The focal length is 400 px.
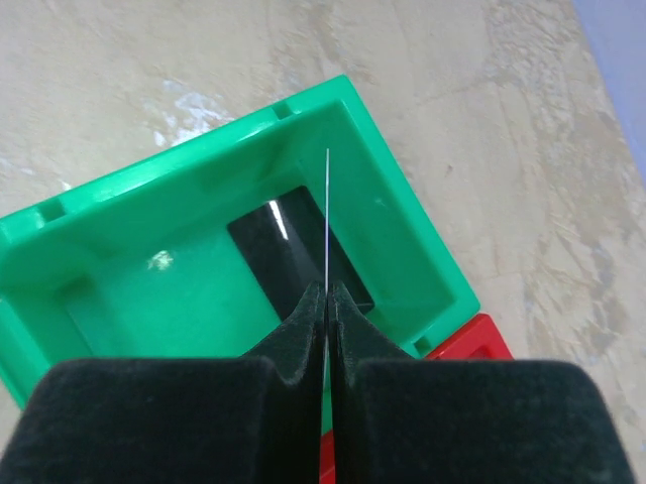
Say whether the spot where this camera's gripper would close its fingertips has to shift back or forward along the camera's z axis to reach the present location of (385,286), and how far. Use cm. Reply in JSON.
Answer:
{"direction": "forward", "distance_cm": 7.0}

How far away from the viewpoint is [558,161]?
1.011 ft

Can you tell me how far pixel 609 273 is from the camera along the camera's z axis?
0.306m

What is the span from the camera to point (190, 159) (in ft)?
0.479

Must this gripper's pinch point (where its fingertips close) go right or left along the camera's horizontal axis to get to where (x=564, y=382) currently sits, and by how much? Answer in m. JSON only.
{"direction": "right", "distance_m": 0.021}

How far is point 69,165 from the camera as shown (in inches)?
7.98

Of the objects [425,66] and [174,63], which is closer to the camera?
[174,63]

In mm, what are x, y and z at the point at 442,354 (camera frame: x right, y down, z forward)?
(46, 44, 161)

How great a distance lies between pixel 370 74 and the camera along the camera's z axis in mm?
268

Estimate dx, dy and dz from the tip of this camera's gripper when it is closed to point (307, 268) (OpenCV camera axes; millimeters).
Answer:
(-12, -4, 79)

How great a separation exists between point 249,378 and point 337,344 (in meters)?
0.056

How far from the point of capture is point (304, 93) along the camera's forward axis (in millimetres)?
163

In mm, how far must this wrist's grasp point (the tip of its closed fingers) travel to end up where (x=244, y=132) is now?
68

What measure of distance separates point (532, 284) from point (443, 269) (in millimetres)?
148

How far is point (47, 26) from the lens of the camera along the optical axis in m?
0.210

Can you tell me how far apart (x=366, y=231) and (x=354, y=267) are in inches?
1.49

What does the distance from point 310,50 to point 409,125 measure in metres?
0.082

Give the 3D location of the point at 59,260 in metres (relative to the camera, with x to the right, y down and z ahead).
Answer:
(-0.111, 0.005, 0.160)

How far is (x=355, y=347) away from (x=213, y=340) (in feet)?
0.473

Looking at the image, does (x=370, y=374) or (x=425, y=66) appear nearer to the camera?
(x=370, y=374)

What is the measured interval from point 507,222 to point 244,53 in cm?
21.0

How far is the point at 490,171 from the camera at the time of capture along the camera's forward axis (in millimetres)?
286

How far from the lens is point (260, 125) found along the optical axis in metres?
0.155

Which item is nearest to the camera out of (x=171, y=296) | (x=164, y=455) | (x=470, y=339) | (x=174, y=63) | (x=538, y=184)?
(x=164, y=455)

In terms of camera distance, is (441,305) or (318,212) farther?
(318,212)

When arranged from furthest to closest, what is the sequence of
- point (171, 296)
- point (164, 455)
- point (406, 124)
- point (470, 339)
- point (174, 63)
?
point (406, 124), point (174, 63), point (171, 296), point (470, 339), point (164, 455)

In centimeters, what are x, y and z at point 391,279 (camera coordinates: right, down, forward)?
(3.2, 1.7, 20.8)
